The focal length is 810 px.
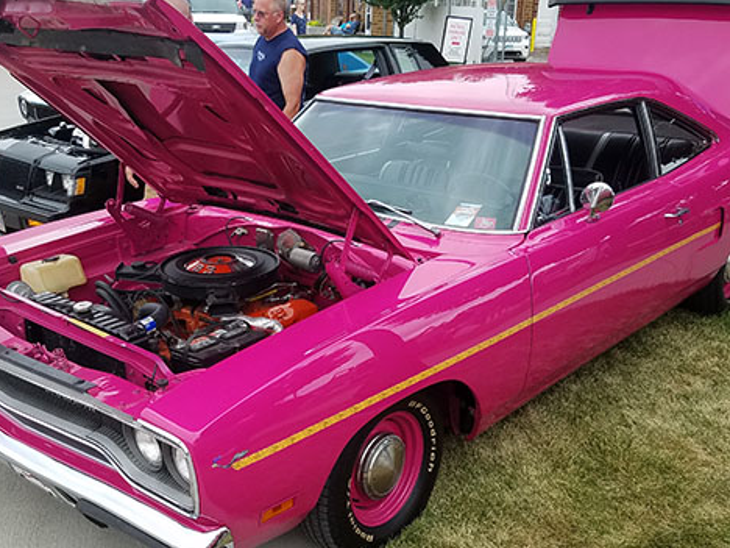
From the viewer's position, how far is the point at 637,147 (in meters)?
4.37

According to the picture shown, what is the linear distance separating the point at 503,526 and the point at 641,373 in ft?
5.41

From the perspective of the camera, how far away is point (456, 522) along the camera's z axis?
3.15m

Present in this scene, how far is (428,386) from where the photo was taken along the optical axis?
290 centimetres

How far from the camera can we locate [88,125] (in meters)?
3.66

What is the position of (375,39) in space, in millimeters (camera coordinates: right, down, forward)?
(98, -2341, 8093)

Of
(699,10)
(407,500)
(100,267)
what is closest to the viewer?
(407,500)

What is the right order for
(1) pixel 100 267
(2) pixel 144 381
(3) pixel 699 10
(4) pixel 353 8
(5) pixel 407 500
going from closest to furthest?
(2) pixel 144 381
(5) pixel 407 500
(1) pixel 100 267
(3) pixel 699 10
(4) pixel 353 8

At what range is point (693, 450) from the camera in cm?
372

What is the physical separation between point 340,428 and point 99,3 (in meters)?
1.47

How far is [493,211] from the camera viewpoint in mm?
3447

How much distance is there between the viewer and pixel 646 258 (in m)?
3.89

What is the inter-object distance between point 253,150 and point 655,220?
200 centimetres

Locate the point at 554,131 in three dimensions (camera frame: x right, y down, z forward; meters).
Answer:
(0.84, -0.63, 3.63)

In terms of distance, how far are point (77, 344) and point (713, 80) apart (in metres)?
4.52

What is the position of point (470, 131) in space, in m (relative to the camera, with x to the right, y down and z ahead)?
(0.48, -0.65, 3.72)

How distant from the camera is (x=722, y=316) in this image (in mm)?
5157

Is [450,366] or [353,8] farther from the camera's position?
[353,8]

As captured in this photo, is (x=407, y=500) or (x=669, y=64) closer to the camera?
(x=407, y=500)

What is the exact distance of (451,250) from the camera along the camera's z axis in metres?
3.24

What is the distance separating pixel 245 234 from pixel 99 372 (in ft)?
4.58

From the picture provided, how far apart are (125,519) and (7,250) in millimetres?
1698

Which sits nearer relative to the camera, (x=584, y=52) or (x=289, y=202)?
(x=289, y=202)
